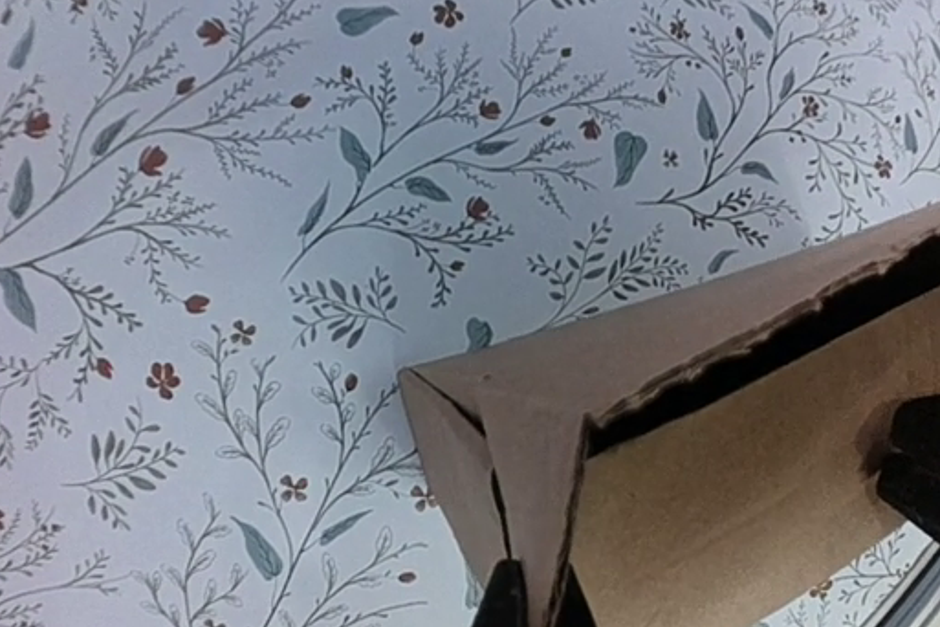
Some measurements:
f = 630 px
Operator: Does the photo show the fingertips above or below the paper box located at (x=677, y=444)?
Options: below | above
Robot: below
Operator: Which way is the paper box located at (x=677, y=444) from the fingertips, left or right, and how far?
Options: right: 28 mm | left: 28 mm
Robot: right: 28 mm
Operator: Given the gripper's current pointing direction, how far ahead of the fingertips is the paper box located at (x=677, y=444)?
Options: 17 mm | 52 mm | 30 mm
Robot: 30 mm
